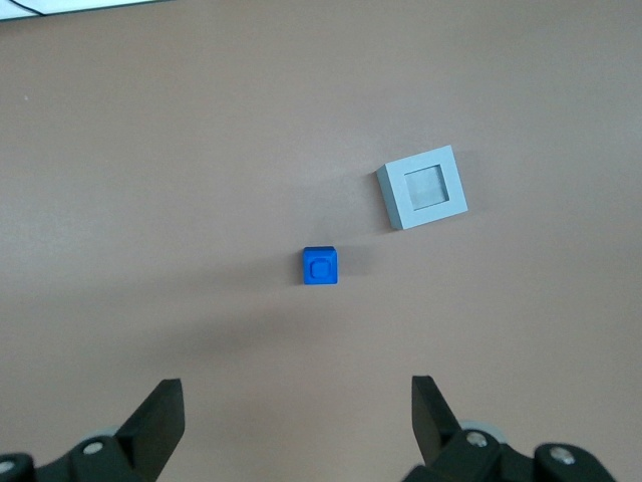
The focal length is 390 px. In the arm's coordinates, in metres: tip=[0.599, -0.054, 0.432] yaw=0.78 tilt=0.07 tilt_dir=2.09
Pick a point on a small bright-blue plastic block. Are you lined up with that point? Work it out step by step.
Small bright-blue plastic block: at (319, 265)
Going straight down, the gripper lands at: (315, 264)
Error right in the image ≈ 0.005 m
Error up in the image ≈ -0.002 m
Image right, in the arm's axes = (cos(yaw), sin(yaw)) = (cos(0.78), sin(0.78)) = (0.711, 0.703)
Image up, in the arm's axes = (-sin(yaw), cos(yaw)) = (-0.703, 0.711)
Move = error right × image right + error up × image up = 0.005 × (0.711, 0.703) + (-0.002) × (-0.703, 0.711) = (0.005, 0.002) m
Target = tip + move = (0.599, -0.054) + (0.005, 0.002) = (0.604, -0.052) m
Distance to move = √(0.005² + 0.002²) = 0.005 m
Lined up (within 0.02 m)? 0.005 < 0.02, so yes
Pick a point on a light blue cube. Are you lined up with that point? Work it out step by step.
Light blue cube: at (421, 187)
Going straight down, the gripper lands at: (315, 264)
Error right in the image ≈ 0.144 m
Error up in the image ≈ 0.100 m
Image right, in the arm's axes = (cos(yaw), sin(yaw)) = (cos(0.78), sin(0.78)) = (0.711, 0.703)
Image up, in the arm's axes = (-sin(yaw), cos(yaw)) = (-0.703, 0.711)
Move = error right × image right + error up × image up = 0.144 × (0.711, 0.703) + 0.100 × (-0.703, 0.711) = (0.032, 0.172) m
Target = tip + move = (0.599, -0.054) + (0.032, 0.172) = (0.631, 0.118) m
Distance to move = √(0.032² + 0.172²) = 0.175 m
Lined up (within 0.02 m)? 0.175 ≥ 0.02, so no
